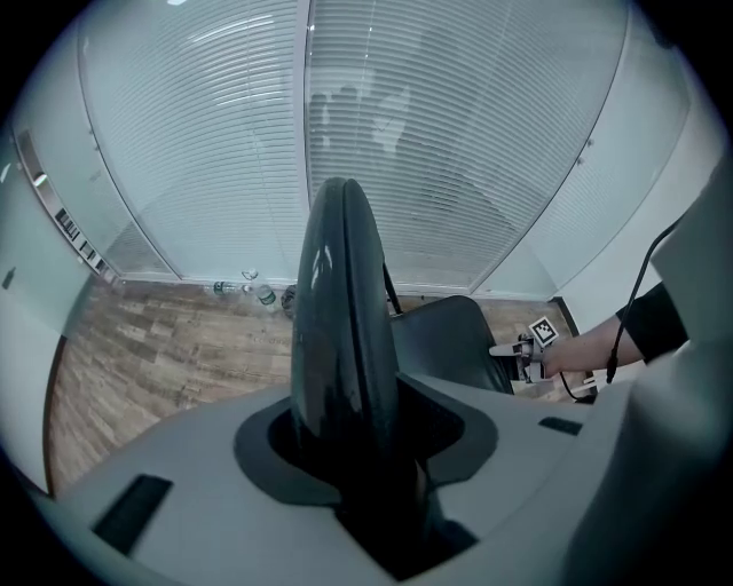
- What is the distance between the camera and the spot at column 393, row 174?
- approximately 567 millimeters
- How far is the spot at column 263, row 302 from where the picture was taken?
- approximately 892 millimeters
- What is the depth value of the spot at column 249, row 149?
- approximately 430 millimeters
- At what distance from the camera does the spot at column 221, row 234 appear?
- approximately 696 millimeters
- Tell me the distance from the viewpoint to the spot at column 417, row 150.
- approximately 492 millimeters
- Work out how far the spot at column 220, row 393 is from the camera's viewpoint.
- approximately 662 millimeters
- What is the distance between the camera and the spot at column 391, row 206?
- approximately 677 millimeters
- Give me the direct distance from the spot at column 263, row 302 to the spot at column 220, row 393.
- approximately 551 millimeters
